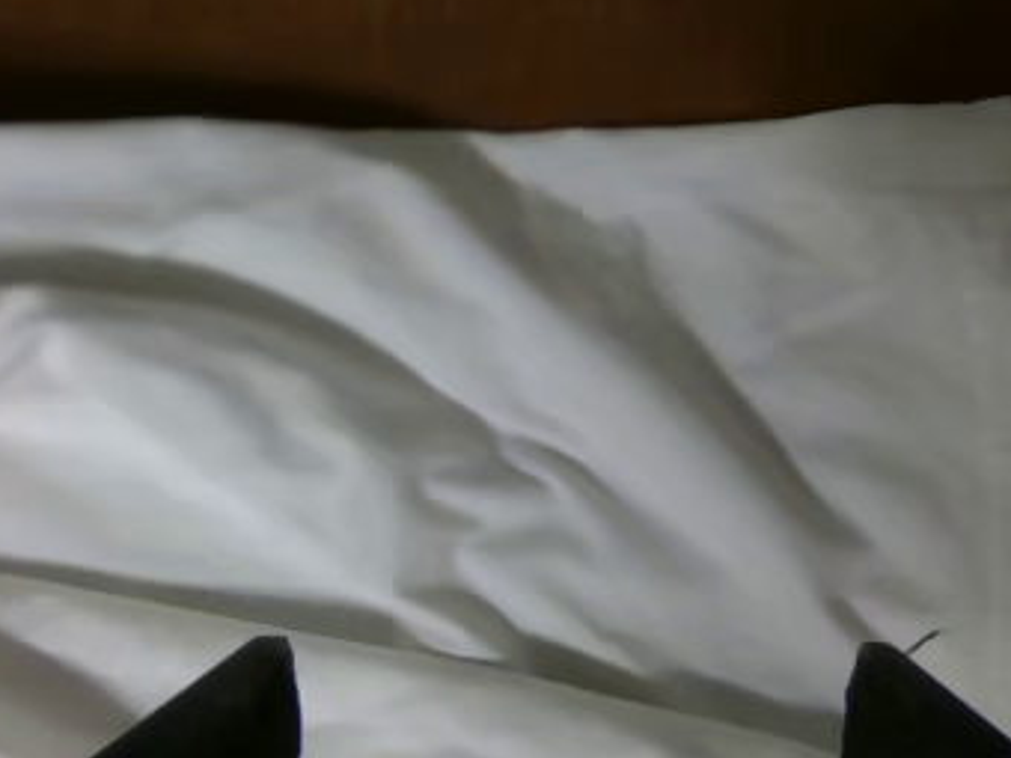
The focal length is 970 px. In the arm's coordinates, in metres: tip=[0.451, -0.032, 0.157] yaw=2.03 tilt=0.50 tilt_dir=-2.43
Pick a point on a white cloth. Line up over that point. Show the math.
White cloth: at (560, 417)
Going straight down, the gripper lands at: (659, 530)
Error right in the picture ~ -0.027 m
Error up in the picture ~ 0.030 m
Picture right, in the arm's axes = (cos(yaw), sin(yaw)) = (cos(2.03), sin(2.03)) = (-0.443, 0.896)
Picture up, in the arm's axes = (-sin(yaw), cos(yaw)) = (-0.896, -0.443)
Move = error right * picture right + error up * picture up = -0.027 * (-0.443, 0.896) + 0.030 * (-0.896, -0.443) = (-0.015, -0.037) m
Target = tip + move = (0.451, -0.032) + (-0.015, -0.037) = (0.436, -0.069) m
Distance to move = sqrt((-0.015)**2 + (-0.037)**2) = 0.040 m
Already lined up (within 0.02 m)? 0.040 >= 0.02, so no
